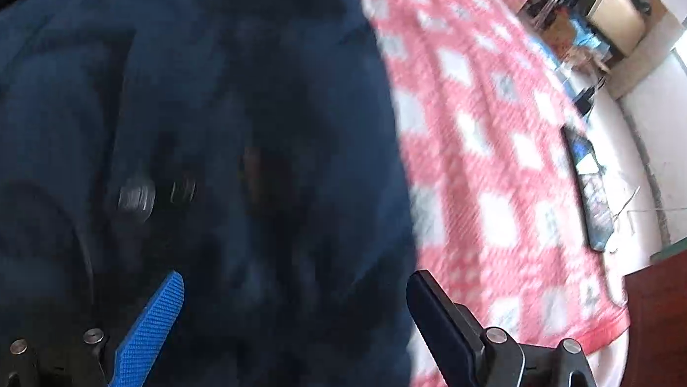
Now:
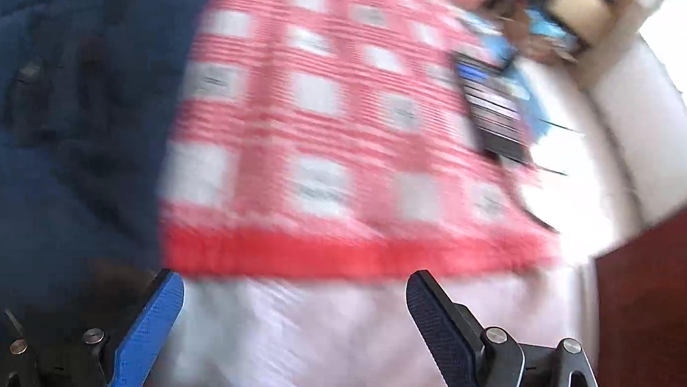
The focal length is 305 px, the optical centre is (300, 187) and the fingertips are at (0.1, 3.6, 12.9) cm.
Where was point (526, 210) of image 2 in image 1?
[609, 295]
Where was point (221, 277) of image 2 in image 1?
out of view
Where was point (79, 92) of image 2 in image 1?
[275, 268]
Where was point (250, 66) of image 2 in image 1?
[442, 187]
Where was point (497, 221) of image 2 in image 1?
[593, 311]
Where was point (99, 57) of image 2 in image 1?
[288, 200]
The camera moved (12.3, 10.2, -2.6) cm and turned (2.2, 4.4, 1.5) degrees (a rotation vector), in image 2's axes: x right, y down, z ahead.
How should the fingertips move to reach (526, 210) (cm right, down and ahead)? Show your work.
Same point in image 1: (609, 295)
Lens distortion: too large to triangulate
Estimated depth ≈ 24.4 cm
Right of the camera ≈ 22.6 cm
Down from the camera ≈ 2.2 cm
Offset = (right, down, depth) - fingertips = (22.6, 2.2, 24.4) - (0.1, 3.6, 12.9) = (22.5, -1.4, 11.5) cm
Is that point where the fingertips would close? no
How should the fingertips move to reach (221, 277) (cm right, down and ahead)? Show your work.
Same point in image 1: out of view, so can't triangulate
Estimated depth ≈ 15.6 cm
Right of the camera ≈ -4.3 cm
Down from the camera ≈ 4.8 cm
Offset = (right, down, depth) - fingertips = (-4.3, 4.8, 15.6) - (0.1, 3.6, 12.9) = (-4.4, 1.2, 2.7) cm
Is that point where the fingertips would close? no
